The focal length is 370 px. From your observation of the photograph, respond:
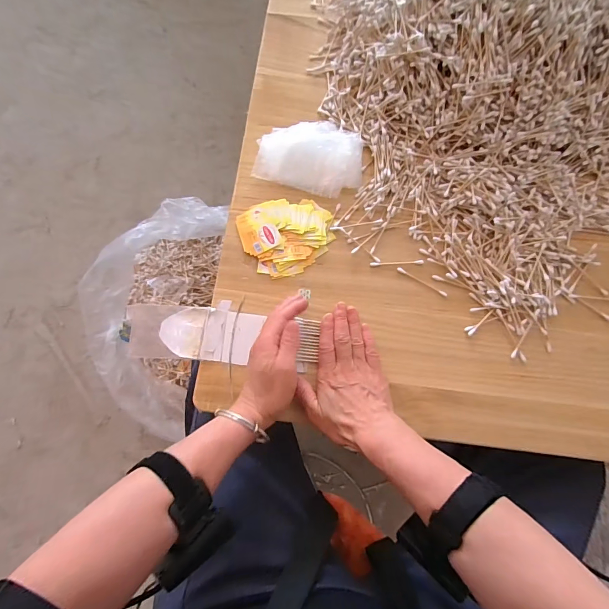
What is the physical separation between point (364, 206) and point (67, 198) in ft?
3.451

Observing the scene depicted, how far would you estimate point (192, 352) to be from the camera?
1.449 ft

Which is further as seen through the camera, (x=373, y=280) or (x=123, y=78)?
(x=123, y=78)

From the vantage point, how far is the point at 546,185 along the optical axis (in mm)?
491

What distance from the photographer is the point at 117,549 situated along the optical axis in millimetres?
256

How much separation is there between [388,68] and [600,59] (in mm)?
268

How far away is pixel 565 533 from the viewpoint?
0.450 metres

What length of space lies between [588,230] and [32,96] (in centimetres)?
145.5

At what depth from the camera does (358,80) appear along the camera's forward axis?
0.531 meters

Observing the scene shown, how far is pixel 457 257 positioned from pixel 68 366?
39.33 inches

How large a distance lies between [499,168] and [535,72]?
0.390ft

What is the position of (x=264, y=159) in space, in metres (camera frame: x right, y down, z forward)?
(-0.056, -0.201, 0.506)

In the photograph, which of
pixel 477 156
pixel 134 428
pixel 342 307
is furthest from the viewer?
pixel 134 428

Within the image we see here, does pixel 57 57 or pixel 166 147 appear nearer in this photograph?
pixel 166 147

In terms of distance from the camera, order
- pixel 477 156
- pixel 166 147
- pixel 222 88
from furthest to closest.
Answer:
pixel 222 88 > pixel 166 147 > pixel 477 156

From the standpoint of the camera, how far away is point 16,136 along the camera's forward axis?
1.104 metres

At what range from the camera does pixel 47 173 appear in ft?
3.639

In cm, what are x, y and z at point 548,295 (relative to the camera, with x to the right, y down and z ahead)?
(30.6, -1.1, 46.8)

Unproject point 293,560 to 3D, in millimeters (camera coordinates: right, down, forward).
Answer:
(-11, 253, 368)

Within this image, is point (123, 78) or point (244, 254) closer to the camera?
point (244, 254)

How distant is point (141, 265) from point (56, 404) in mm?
448

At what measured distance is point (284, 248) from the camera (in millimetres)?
479

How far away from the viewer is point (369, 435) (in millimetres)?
369
